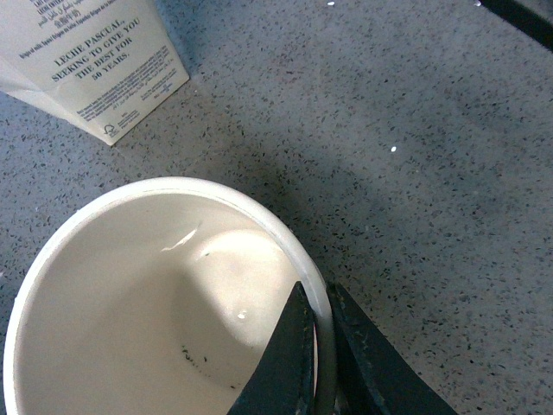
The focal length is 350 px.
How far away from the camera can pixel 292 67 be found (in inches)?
9.26

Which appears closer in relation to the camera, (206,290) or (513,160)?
(206,290)

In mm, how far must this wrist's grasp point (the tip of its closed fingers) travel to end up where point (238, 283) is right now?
63

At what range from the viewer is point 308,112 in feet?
0.737

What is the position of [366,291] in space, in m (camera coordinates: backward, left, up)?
(-0.192, -0.050, -0.045)

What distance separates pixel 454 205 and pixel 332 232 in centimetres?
7.3

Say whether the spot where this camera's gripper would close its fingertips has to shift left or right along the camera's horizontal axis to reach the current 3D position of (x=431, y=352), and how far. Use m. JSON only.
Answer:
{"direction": "right", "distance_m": 0.074}

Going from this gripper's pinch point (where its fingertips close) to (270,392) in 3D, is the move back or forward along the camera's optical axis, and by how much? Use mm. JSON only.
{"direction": "back", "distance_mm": 40}

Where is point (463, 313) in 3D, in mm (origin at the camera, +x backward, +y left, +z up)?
(-184, -101, -55)

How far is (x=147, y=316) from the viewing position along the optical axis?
0.142 metres

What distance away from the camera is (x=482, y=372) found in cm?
17.6

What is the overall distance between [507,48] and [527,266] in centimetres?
14.3

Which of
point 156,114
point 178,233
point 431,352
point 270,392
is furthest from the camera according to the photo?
point 156,114

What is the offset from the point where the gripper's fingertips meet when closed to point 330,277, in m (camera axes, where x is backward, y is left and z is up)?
(-0.096, -0.023, -0.015)

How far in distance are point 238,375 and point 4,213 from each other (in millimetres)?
194

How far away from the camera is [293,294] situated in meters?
0.089

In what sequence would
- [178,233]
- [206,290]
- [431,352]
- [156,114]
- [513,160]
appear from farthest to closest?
[156,114], [513,160], [431,352], [206,290], [178,233]

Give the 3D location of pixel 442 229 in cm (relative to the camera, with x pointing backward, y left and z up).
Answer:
(-19.7, -9.5, -1.0)

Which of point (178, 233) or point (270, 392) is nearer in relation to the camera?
point (270, 392)

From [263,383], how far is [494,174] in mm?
199

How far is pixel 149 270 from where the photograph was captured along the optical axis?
140 millimetres

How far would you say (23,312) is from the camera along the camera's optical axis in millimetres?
95

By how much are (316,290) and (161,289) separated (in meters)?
0.085

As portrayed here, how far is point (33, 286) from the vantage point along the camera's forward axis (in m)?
0.096

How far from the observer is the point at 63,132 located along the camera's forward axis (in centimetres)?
23.9

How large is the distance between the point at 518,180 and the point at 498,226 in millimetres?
32

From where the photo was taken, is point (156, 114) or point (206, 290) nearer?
point (206, 290)
